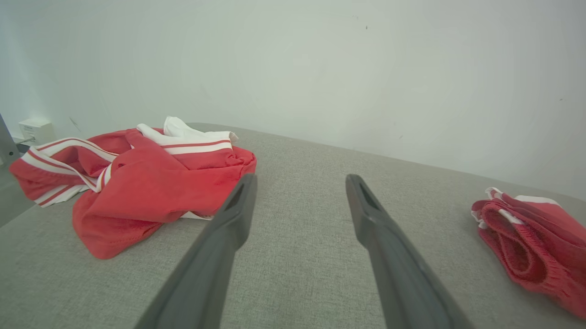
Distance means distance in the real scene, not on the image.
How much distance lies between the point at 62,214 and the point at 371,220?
32.4 centimetres

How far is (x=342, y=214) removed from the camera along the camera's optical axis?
0.273 m

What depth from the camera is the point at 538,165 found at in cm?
62.8

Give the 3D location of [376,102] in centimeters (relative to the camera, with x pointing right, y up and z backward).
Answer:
(22.4, 19.4, -58.9)

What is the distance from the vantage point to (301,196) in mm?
292

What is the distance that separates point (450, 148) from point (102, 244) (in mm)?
783

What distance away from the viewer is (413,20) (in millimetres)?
495

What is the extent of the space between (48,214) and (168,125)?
0.174m

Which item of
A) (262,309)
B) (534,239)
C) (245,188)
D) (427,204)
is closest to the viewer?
(245,188)

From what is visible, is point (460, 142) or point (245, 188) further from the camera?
point (460, 142)

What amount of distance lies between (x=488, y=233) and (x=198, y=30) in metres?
0.712

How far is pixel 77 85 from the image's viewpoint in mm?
636

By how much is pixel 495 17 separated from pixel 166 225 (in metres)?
0.770

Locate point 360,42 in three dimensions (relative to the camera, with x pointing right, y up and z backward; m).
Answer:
(0.163, 0.320, -0.527)

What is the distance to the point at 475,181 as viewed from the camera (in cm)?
43.6

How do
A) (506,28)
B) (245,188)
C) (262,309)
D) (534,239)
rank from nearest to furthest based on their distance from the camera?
(245,188) → (262,309) → (534,239) → (506,28)

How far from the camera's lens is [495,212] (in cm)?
25.4

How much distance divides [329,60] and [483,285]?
534mm

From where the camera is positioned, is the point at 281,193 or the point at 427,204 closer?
the point at 281,193

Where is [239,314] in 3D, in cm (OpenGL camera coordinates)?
(-4.3, -11.3, -17.4)

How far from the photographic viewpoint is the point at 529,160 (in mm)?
623

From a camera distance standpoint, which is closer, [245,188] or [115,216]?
[245,188]

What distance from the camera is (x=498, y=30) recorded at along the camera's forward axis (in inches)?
19.06
